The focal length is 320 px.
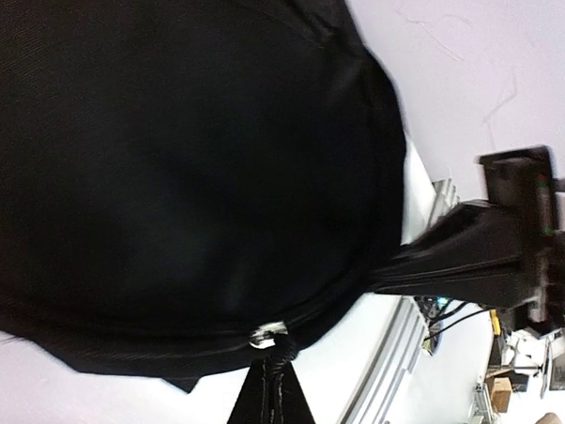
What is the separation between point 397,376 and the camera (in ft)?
1.271

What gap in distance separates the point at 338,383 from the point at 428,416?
0.953 feet

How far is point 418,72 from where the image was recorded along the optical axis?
490 millimetres

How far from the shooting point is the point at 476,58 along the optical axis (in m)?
0.421

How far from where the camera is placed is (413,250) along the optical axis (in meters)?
0.156

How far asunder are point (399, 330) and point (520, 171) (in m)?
0.345

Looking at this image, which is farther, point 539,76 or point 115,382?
point 539,76

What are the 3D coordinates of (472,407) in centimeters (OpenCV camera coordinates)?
(50.6, 51.9, 63.5)

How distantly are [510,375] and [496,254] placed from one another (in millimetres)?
3774

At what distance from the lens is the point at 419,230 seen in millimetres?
516

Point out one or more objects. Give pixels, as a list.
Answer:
- silver zip slider (262, 338)
- student bag (170, 157)

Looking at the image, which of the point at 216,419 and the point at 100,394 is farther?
the point at 216,419

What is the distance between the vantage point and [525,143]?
1.514 feet

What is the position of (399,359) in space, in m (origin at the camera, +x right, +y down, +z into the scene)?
(0.165, 0.207, 0.397)

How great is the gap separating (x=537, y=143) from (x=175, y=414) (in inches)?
26.03

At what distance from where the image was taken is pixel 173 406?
20.2 cm

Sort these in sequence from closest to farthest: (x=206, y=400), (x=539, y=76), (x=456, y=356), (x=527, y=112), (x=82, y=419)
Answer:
(x=82, y=419), (x=206, y=400), (x=539, y=76), (x=527, y=112), (x=456, y=356)

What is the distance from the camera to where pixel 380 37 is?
0.481m
